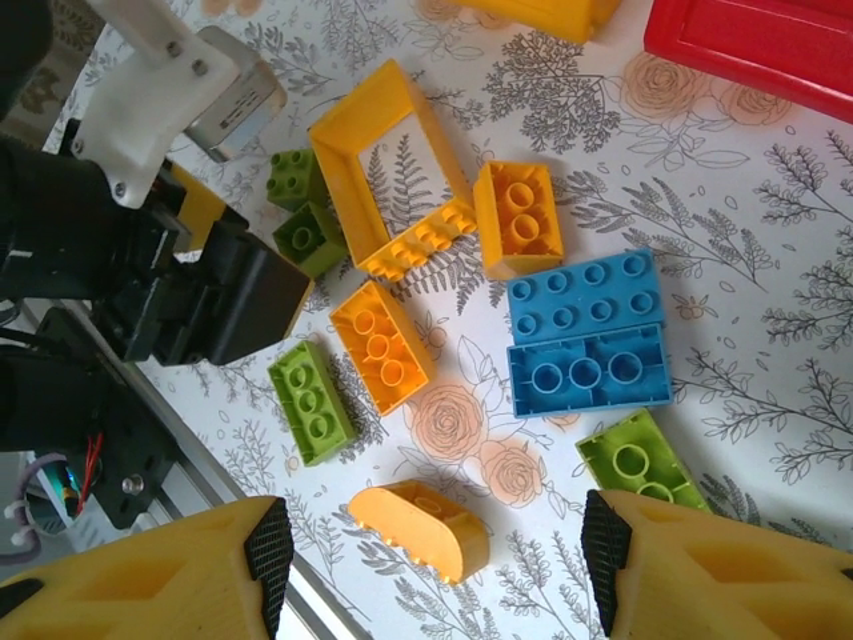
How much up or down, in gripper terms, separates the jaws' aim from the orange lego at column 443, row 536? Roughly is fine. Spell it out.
down by one hundred five millimetres

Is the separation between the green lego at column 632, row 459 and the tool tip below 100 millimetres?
no

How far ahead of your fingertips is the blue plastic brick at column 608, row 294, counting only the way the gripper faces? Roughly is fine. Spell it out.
one hundred thirty-three millimetres

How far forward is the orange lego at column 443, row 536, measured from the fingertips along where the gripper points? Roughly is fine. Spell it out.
ninety-one millimetres

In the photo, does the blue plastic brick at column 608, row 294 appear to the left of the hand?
no

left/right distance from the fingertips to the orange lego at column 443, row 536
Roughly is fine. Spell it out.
right by five millimetres

